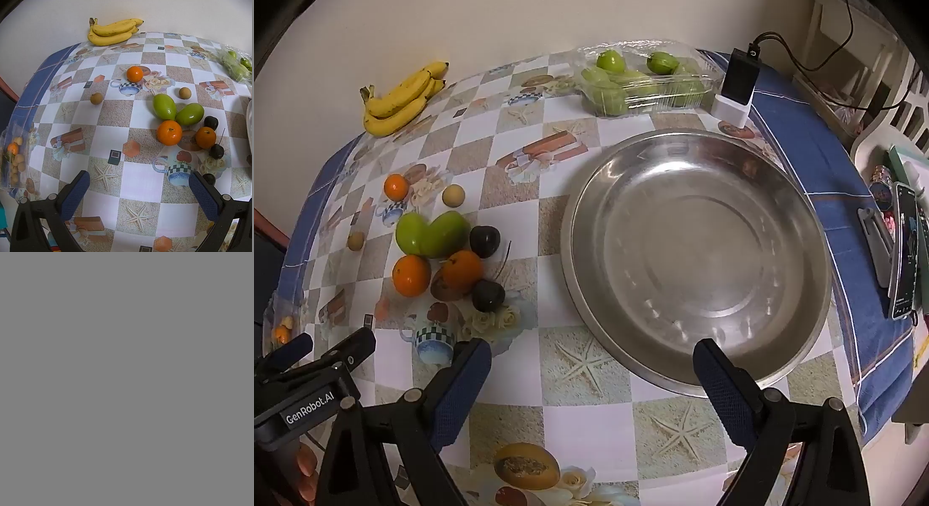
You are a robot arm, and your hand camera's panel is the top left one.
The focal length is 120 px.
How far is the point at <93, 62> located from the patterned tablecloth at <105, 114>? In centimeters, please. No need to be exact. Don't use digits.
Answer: twenty-one centimetres
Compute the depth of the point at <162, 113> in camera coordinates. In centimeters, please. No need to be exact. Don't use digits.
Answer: nineteen centimetres
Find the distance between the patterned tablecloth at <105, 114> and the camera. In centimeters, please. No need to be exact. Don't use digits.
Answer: twenty-four centimetres
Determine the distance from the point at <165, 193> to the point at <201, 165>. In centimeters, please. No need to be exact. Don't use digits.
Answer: eight centimetres
